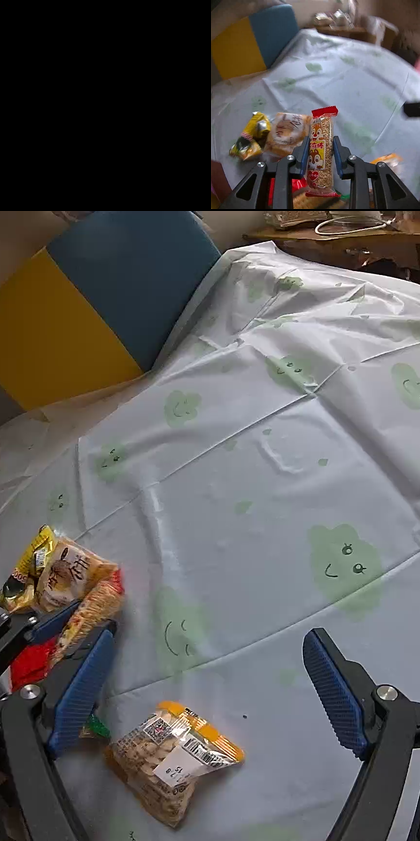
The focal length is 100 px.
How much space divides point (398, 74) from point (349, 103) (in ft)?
0.83

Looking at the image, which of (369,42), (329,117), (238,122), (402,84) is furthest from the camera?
(369,42)

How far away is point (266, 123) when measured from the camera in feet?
0.51

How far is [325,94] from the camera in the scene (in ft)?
0.68

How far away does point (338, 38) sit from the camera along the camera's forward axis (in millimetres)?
483

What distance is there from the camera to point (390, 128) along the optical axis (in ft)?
0.47

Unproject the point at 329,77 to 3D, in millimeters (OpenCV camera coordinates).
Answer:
(35, -69, 243)

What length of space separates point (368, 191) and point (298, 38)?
87.6cm

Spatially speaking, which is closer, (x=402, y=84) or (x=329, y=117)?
(x=329, y=117)

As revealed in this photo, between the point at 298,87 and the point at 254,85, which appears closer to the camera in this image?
the point at 298,87

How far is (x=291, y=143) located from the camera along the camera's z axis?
127 millimetres

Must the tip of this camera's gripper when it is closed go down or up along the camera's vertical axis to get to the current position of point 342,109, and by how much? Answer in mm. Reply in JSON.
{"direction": "up", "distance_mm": 36}

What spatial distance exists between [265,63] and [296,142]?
752 millimetres

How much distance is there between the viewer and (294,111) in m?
0.19

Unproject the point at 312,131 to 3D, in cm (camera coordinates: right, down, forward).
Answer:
(-0.4, 3.3, 11.8)

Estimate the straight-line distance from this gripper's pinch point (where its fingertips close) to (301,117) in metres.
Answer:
0.05

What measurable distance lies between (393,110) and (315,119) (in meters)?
0.17

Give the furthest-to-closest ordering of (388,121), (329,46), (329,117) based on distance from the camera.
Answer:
(329,46)
(388,121)
(329,117)

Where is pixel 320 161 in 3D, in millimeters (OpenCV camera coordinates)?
(4, 58, 89)

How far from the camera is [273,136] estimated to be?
0.442ft

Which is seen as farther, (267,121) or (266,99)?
(266,99)

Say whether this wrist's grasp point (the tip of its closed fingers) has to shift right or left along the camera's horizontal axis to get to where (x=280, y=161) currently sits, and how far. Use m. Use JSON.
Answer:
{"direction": "left", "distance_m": 0.038}

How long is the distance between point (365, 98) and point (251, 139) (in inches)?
9.24

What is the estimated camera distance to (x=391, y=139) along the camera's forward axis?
12.9 cm

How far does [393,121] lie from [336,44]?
1.606ft

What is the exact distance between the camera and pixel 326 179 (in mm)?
76

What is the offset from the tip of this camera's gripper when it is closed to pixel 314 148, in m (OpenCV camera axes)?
(-0.009, 0.002, -0.026)
